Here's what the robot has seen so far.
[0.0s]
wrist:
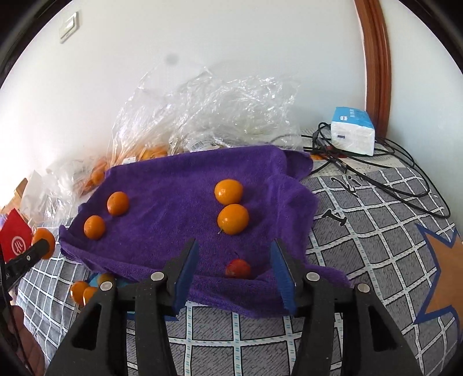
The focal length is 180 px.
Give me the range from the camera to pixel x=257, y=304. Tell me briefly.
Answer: The z-distance from the camera to pixel x=257, y=304 is 113 millimeters.
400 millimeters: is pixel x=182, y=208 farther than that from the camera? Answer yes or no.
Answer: no
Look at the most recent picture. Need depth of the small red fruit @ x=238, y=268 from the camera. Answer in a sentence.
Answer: The small red fruit @ x=238, y=268 lies at roughly 140 millimeters from the camera.
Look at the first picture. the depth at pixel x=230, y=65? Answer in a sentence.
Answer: Relative to the camera, pixel x=230, y=65 sits at a depth of 315 millimeters.
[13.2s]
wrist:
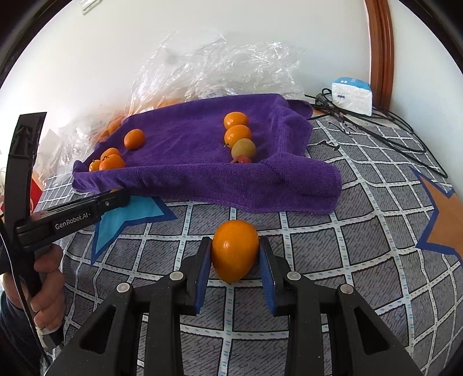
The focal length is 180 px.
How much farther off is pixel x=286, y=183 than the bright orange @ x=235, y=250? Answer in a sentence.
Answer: Along the viewing axis, pixel x=286, y=183 lies beyond the bright orange @ x=235, y=250 by 30 millimeters.
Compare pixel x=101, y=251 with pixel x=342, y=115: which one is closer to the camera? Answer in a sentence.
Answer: In the comparison between pixel x=101, y=251 and pixel x=342, y=115, the closer to the camera is pixel x=101, y=251.
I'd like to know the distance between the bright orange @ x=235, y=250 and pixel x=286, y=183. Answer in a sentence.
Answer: The distance from the bright orange @ x=235, y=250 to pixel x=286, y=183 is 65 millimeters.
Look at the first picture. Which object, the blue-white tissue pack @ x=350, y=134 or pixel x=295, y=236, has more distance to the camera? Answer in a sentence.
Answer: Of the blue-white tissue pack @ x=350, y=134 and pixel x=295, y=236, the one with the larger depth is the blue-white tissue pack @ x=350, y=134.
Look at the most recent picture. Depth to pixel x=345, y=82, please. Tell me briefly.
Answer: The distance from the camera to pixel x=345, y=82 is 256 millimeters.
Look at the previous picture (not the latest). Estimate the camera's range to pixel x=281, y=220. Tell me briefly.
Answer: In camera coordinates, pixel x=281, y=220 has a depth of 158 millimeters.
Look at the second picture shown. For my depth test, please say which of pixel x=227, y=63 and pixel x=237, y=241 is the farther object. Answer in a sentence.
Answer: Depth comparison of pixel x=227, y=63 and pixel x=237, y=241: the farther is pixel x=227, y=63.
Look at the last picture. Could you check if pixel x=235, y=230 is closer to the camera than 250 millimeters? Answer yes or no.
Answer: yes
